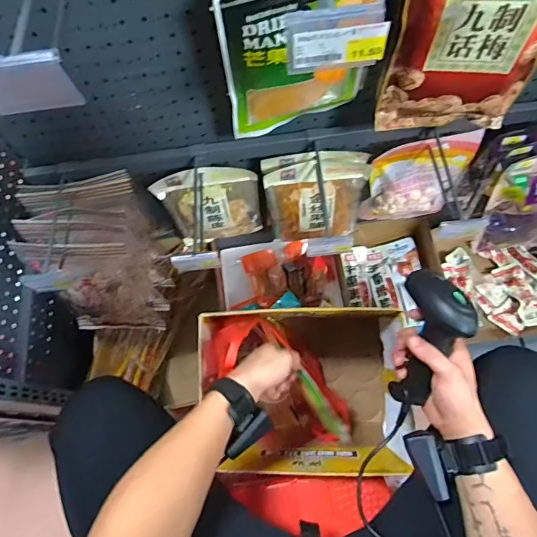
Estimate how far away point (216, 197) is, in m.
0.732
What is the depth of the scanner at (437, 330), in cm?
49.0
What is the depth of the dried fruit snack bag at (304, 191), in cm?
74.4
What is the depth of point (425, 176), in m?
0.732
